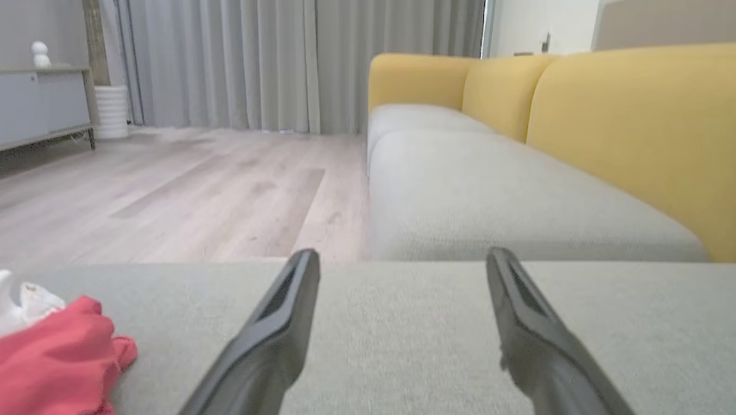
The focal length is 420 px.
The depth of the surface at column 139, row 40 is 11.6 ft.
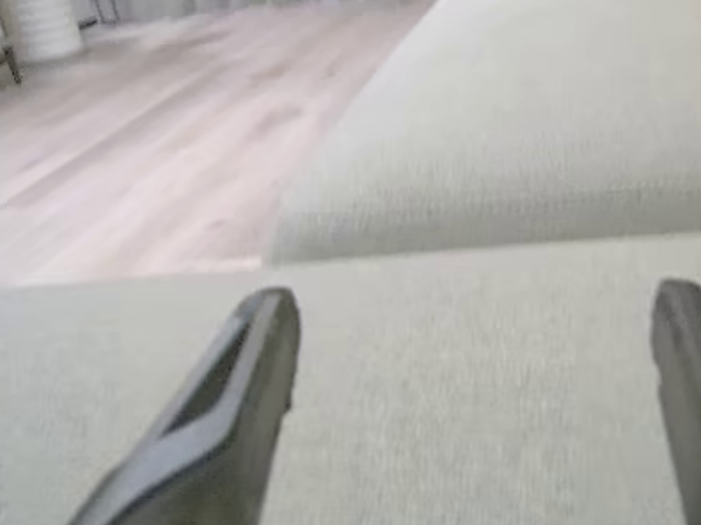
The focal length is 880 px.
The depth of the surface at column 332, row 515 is 0.9 ft.
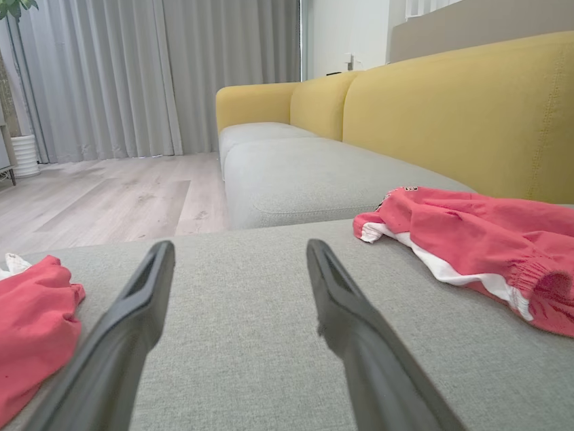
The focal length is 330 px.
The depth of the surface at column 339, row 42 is 8.4 ft.
